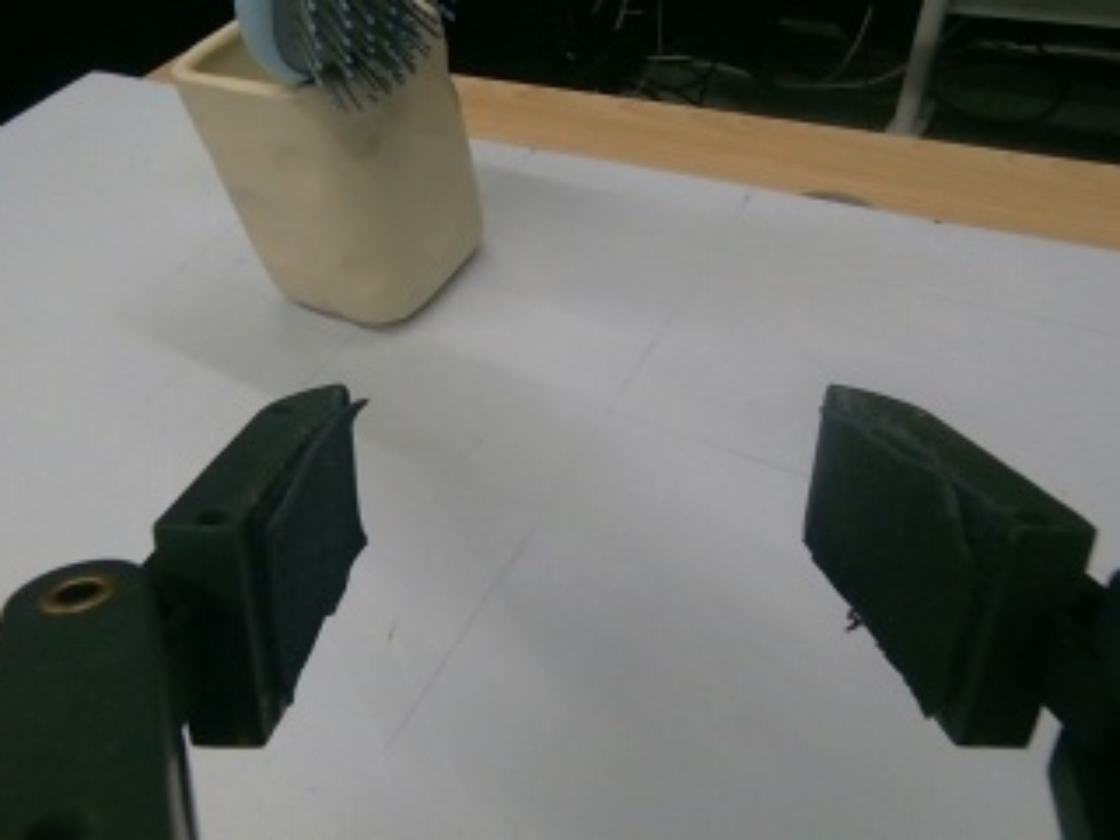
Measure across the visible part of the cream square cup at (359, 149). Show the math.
Physical size ≈ 9.6 cm
Endpoints: (236, 212), (455, 102)
Size in pixels = √((455 - 236)² + (212 - 102)²) = 245 px
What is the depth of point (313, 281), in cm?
31.3
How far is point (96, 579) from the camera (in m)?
0.069
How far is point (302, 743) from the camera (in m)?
0.212
